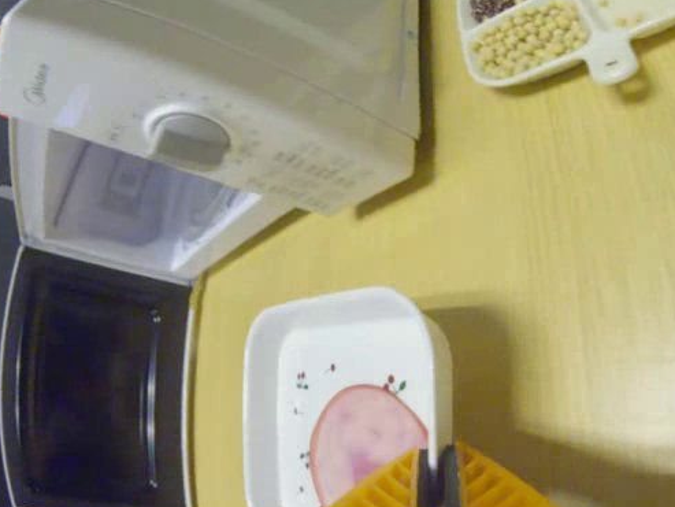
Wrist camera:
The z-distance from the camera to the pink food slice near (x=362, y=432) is 7 in.
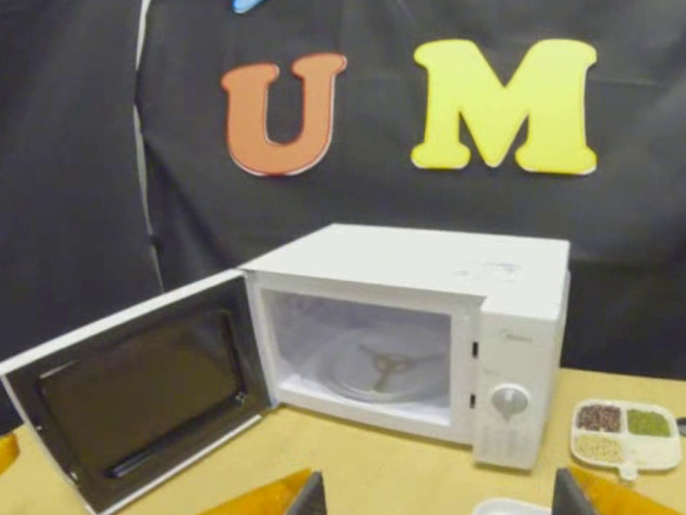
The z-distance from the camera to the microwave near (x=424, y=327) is 26 in.
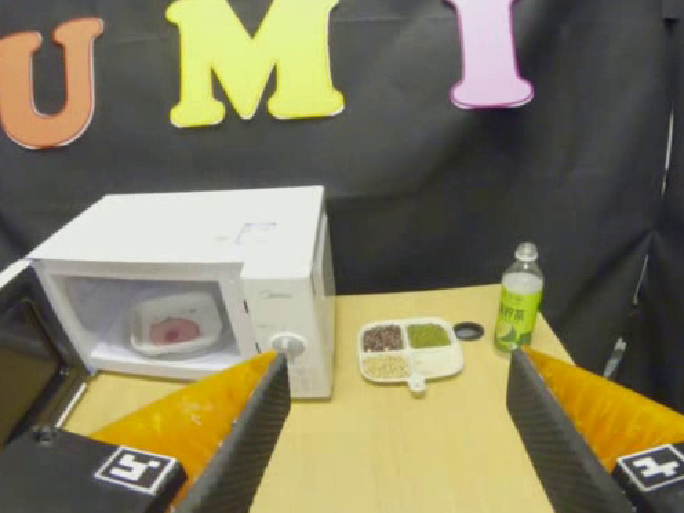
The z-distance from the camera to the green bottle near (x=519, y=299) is 23 in.
